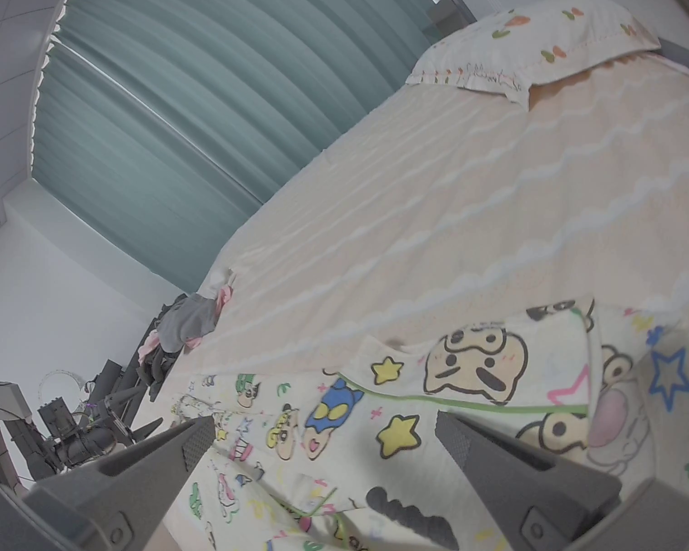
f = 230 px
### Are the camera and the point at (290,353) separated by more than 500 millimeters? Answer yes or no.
no

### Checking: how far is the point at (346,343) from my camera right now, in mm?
212

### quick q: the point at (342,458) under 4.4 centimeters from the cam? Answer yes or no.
no

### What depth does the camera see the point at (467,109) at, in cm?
34.2

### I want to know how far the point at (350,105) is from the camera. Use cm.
122.4

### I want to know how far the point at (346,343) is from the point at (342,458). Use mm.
110

